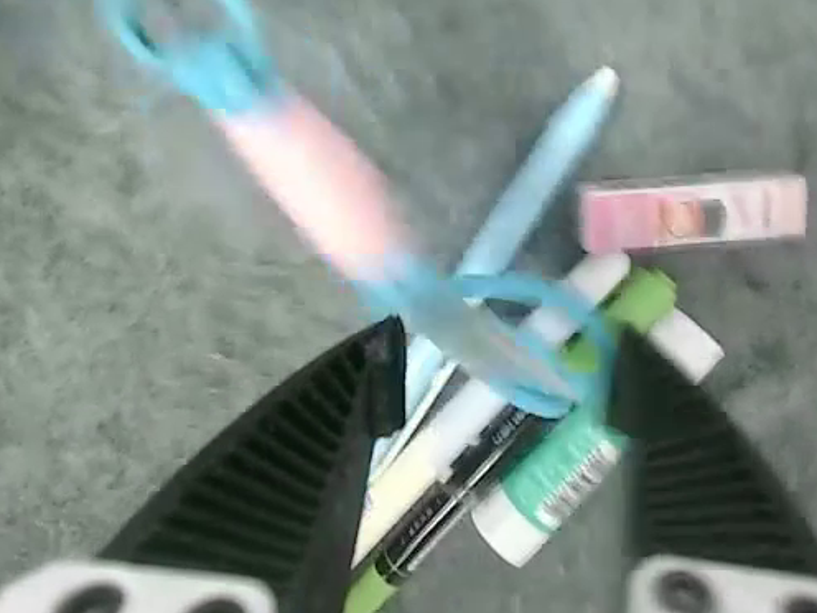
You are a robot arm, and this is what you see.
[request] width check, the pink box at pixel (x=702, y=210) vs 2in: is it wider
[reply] no
